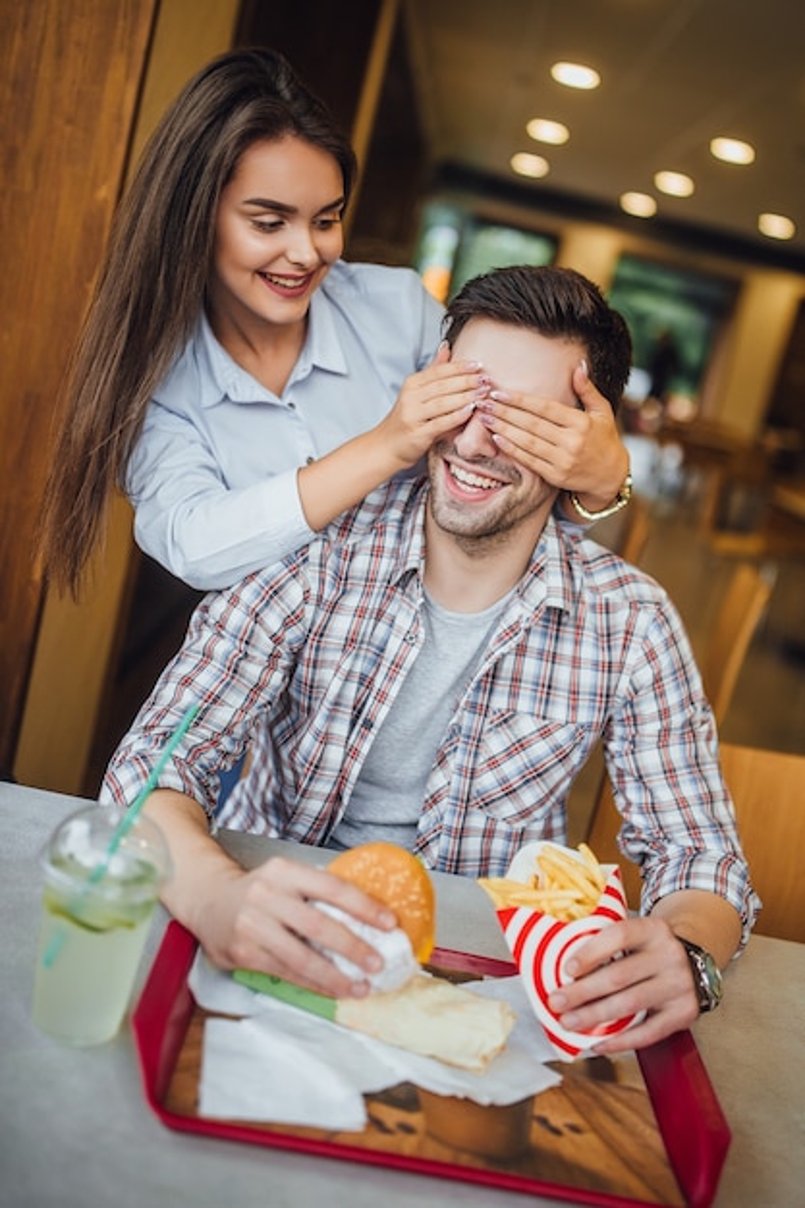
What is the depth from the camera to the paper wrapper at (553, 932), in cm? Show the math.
Edges: (535, 841), (615, 1035)
Physical size parallel to the image plane ≈ 18.0 cm
Size in the image = √((615 - 535)² + (1035 - 841)²) = 210 px
Focal length ≈ 1210 px
Distance from the camera = focal length × physical size / size in the image = 1210 × 18.0 / 210 = 103.7 cm
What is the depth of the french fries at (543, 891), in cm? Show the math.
Edges: (480, 880), (604, 889)
Physical size parallel to the image plane ≈ 10.7 cm
Size in the image = √((604 - 480)² + (889 - 880)²) = 124 px
Distance from the camera = focal length × physical size / size in the image = 1210 × 10.7 / 124 = 104.4 cm
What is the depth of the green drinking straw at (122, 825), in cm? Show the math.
Edges: (198, 707), (44, 963)
Physical size parallel to the image plane ≈ 22.5 cm
Size in the image = √((198 - 44)² + (963 - 707)²) = 299 px
Distance from the camera = focal length × physical size / size in the image = 1210 × 22.5 / 299 = 91.1 cm
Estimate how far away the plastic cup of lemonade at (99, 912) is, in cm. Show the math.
Edges: (121, 810), (54, 1037)
Physical size parallel to the image plane ≈ 17.9 cm
Size in the image = √((121 - 54)² + (1037 - 810)²) = 237 px
Distance from the camera = focal length × physical size / size in the image = 1210 × 17.9 / 237 = 91.4 cm
